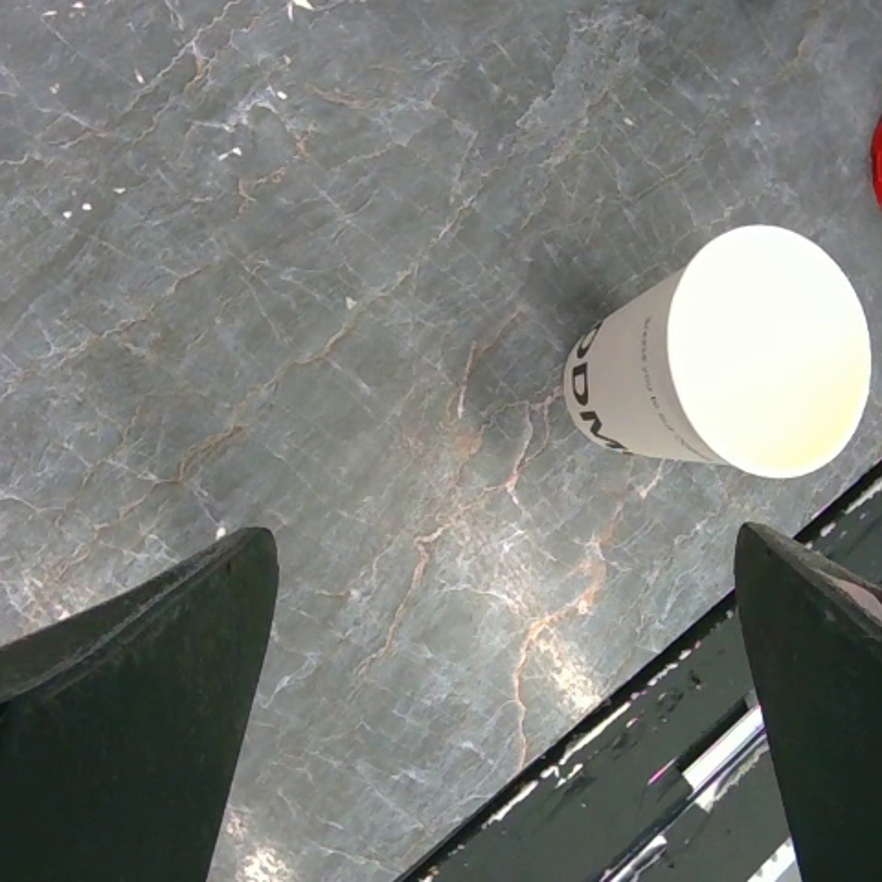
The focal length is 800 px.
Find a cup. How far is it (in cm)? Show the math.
Position in the image: (719, 375)
Edges: (702, 459), (744, 228)
Span in the image = √((744 - 702)² + (459 - 228)²) = 235 px
Physical span ≈ 8.1 cm
Distance from the camera = focal length · physical span / span in the image = 800 · 8.1 / 235 = 27.6 cm
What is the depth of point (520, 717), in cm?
35.1
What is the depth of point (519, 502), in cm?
35.7
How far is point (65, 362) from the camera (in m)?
0.292
